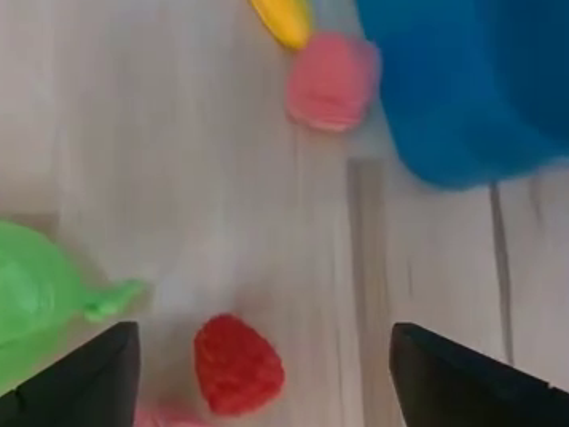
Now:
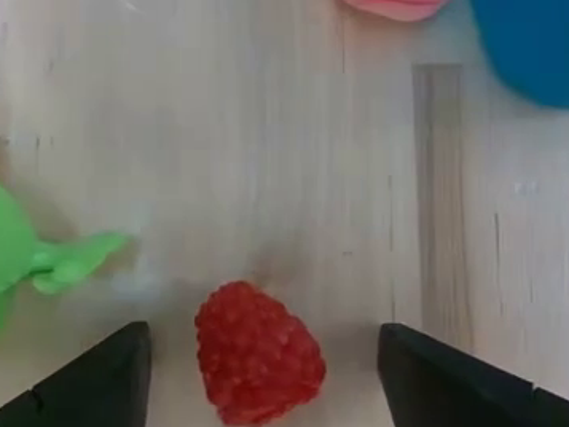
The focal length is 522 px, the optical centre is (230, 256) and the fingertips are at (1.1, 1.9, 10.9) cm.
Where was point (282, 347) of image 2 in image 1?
[253, 357]
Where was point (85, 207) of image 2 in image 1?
[113, 261]
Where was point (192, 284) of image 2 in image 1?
[192, 316]
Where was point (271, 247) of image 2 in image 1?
[246, 289]
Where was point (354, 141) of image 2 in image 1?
[305, 213]
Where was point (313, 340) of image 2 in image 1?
[276, 354]
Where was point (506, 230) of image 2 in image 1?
[416, 276]
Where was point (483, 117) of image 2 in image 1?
[397, 195]
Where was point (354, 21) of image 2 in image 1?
[305, 130]
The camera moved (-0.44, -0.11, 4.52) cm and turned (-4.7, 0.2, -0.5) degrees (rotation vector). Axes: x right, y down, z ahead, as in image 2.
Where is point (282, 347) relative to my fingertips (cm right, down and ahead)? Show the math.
Same point in image 1: (253, 357)
Lens distortion: small
Without the rotation = (253, 357) rotated by (4.7, -0.2, 0.5) degrees = (250, 313)
Disparity in y = 313 - 347 = -34 px
Pixels from centre = 313 - 256 = 57 px
Depth = (focal length · move down - pixels from centre · move ahead) / disparity = (522 · (-0.11) - 57 · 4.52) / (-34) = (-57.42 - 257.64) / (-34) = -315.06 / (-34) = 9.3 cm
Right of the camera = (x - centre x) · depth / focal length = (282 - 230) · 9.3 / 522 = 0.9 cm
Down from the camera = (y - centre y) · depth / focal length = (347 - 256) · 9.3 / 522 = 1.6 cm
From the fingertips = (right, down, depth) - fingertips = (0.9, 1.6, 9.3) - (1.1, 1.9, 10.9) = (-0.2, -0.3, -1.6) cm
Between the fingers? yes
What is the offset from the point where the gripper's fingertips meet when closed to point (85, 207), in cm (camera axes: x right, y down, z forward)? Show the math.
Same point in image 1: (113, 261)
Lens distortion: small
Without the rotation = (113, 261) rotated by (4.7, -0.2, 0.5) degrees = (111, 217)
Disparity in x = 111 - 85 = 26 px
Pixels from centre = 111 - 230 = -119 px
Depth = (focal length · move right - pixels from centre · move ahead) / disparity = (522 · (-0.44) - (-119) · 4.52) / 26 = (-229.68 - (-537.88)) / 26 = 308.2 / 26 = 11.9 cm
Right of the camera = (x - centre x) · depth / focal length = (85 - 230) · 11.9 / 522 = -3.3 cm
Down from the camera = (y - centre y) · depth / focal length = (207 - 256) · 11.9 / 522 = -1.1 cm
From the fingertips = (right, down, depth) - fingertips = (-3.3, -1.1, 11.9) - (1.1, 1.9, 10.9) = (-4.4, -3.0, 1.0) cm
Between the fingers? no
